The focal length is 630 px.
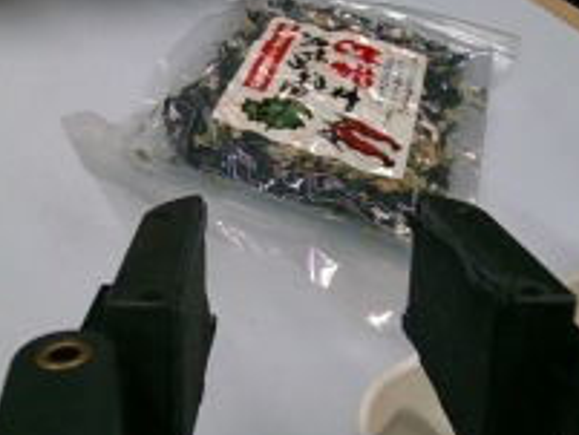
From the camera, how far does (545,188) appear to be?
0.340 meters

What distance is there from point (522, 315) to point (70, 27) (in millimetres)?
365

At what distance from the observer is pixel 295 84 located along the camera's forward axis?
13.30 inches

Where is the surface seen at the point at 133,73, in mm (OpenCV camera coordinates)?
(-90, -83, 354)

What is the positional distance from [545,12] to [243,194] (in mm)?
326

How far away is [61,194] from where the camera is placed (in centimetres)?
28.4

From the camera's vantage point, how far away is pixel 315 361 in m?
0.247

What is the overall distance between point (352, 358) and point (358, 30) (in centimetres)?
22.6

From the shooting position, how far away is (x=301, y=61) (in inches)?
14.06

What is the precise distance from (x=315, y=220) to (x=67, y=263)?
11.3cm

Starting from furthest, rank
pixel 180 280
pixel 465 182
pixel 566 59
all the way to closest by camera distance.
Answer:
pixel 566 59 → pixel 465 182 → pixel 180 280

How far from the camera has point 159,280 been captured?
7.6cm

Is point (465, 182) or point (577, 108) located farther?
point (577, 108)

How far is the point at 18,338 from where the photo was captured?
0.232 metres

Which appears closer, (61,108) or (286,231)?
(286,231)

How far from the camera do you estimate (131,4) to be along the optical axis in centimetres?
40.4

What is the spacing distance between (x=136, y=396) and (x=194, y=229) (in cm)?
2.7

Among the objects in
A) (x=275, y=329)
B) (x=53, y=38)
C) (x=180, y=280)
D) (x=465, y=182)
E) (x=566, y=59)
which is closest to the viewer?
(x=180, y=280)

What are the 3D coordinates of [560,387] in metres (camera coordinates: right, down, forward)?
(0.031, 0.019, 0.074)

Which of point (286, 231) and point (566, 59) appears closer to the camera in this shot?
point (286, 231)

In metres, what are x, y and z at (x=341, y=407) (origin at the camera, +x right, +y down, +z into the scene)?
(0.019, 0.070, 0.235)

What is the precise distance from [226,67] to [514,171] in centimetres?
16.7

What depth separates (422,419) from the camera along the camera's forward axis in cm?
13.8
